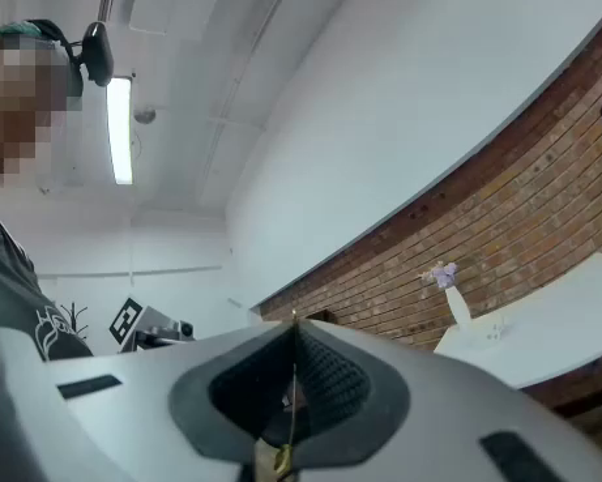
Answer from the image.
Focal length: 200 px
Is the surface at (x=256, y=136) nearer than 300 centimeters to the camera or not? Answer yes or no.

Yes.

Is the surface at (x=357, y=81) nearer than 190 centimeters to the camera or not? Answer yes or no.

Yes.

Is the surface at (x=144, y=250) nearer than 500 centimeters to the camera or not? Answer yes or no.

Yes.

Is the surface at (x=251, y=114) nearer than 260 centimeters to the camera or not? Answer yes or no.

Yes.

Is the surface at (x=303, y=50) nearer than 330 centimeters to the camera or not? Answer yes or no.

Yes.

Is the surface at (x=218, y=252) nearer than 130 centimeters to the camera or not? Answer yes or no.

No.

